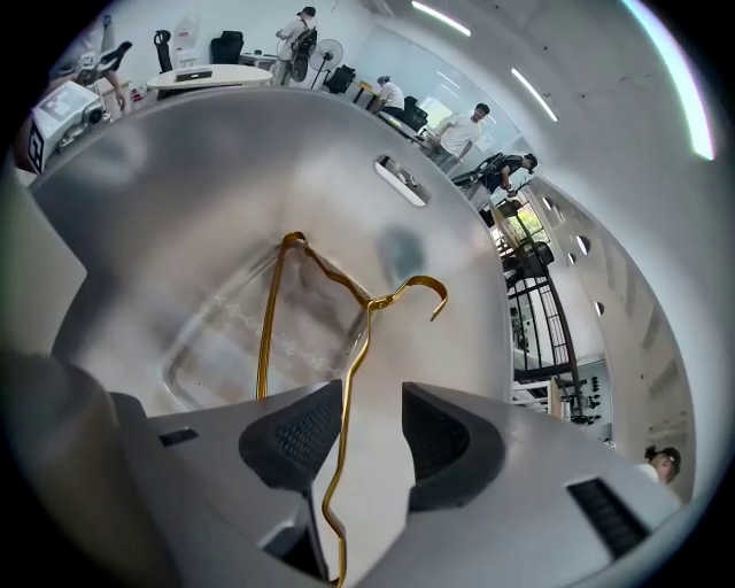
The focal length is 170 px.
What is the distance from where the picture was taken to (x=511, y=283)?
6.722ft

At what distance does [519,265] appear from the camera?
6.163 feet

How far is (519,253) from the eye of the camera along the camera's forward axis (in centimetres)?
189.9
